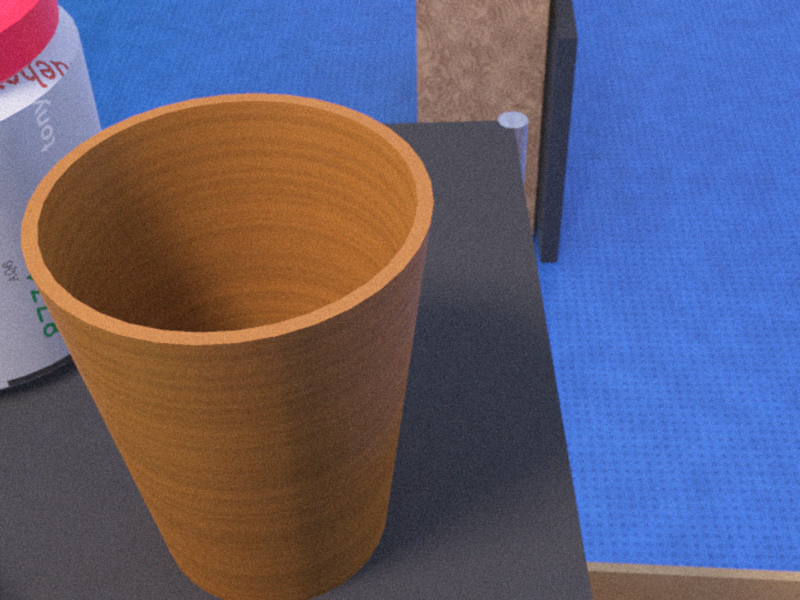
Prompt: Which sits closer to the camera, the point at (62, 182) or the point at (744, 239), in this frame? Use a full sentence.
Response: Out of the point at (62, 182) and the point at (744, 239), closest to the camera is the point at (62, 182).

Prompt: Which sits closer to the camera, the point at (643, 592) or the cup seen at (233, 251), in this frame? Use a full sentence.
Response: Out of the point at (643, 592) and the cup seen at (233, 251), closest to the camera is the cup seen at (233, 251).

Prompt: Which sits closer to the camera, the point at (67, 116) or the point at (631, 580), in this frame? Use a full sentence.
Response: Out of the point at (67, 116) and the point at (631, 580), closest to the camera is the point at (67, 116).

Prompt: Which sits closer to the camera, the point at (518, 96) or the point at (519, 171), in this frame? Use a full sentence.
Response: Out of the point at (518, 96) and the point at (519, 171), closest to the camera is the point at (519, 171).

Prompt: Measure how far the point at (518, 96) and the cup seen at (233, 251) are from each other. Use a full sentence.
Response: The distance separating the point at (518, 96) and the cup seen at (233, 251) is roughly 201.9 cm.

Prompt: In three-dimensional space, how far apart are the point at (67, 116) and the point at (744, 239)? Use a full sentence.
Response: The distance separating the point at (67, 116) and the point at (744, 239) is roughly 234.6 cm.

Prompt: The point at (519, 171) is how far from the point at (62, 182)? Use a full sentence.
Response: The point at (62, 182) and the point at (519, 171) are 19.4 cm apart.

